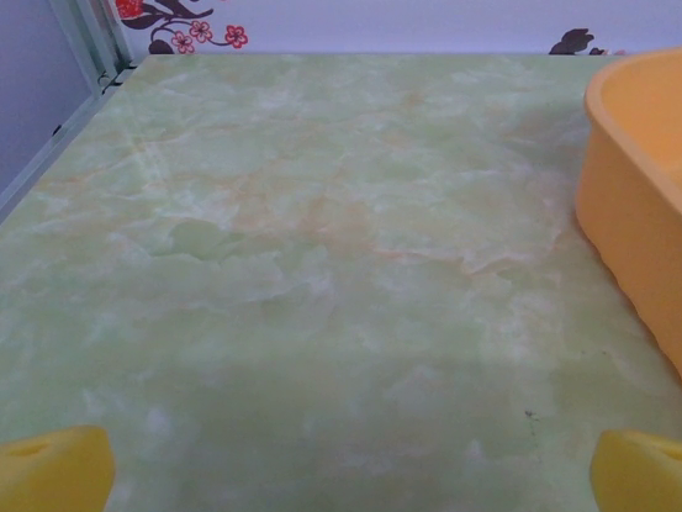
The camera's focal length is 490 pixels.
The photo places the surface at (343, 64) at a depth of 0.373 m.
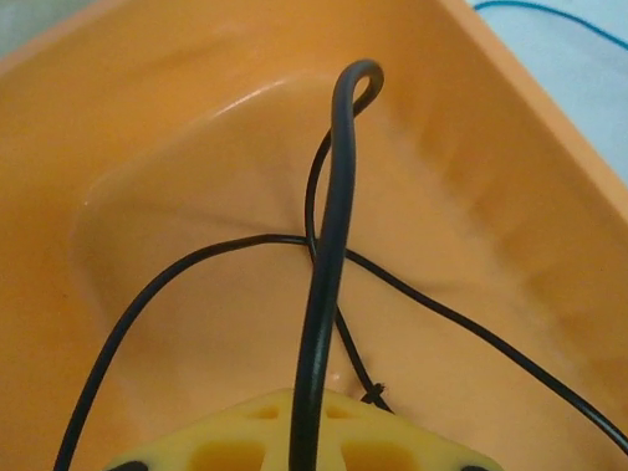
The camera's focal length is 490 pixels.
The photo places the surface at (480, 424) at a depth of 0.161 m.
